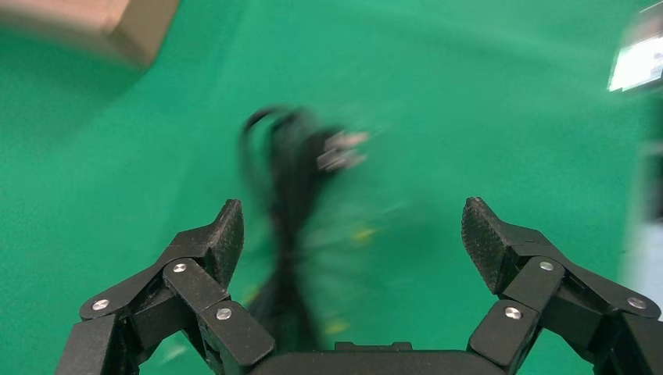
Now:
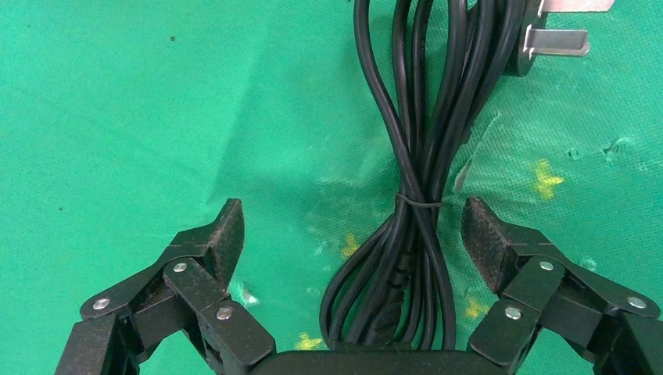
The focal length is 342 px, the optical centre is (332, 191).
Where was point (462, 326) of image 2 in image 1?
[328, 339]
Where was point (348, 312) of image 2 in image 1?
hidden
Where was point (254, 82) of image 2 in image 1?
[172, 184]
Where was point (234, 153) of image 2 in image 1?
[157, 233]
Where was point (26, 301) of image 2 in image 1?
out of view
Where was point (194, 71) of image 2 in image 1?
[128, 179]
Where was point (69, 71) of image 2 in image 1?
[26, 186]
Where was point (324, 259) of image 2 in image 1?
hidden
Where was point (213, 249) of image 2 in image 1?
on the gripper
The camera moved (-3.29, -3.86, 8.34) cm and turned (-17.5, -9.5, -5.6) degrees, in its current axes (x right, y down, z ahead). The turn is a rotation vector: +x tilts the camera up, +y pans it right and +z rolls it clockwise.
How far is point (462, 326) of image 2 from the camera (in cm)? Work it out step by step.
Same point in image 1: (328, 339)
Lens distortion: small
Without the rotation = (328, 339) rotated by (17.5, 9.5, 5.6) degrees = (375, 229)
Shift in y = 229 - 326 = -97 px
Pixels from centre = 229 - 191 = 38 px
Depth = (focal length * move down - pixels from centre * move ahead) / shift = (342 * (-3.86) - 38 * 8.34) / (-97) = (-1320.12 - 316.92) / (-97) = -1637.04 / (-97) = 16.9 cm
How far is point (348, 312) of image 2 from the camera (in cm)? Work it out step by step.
Same point in image 1: hidden, so can't triangulate
Depth by eye ~ 16.9 cm
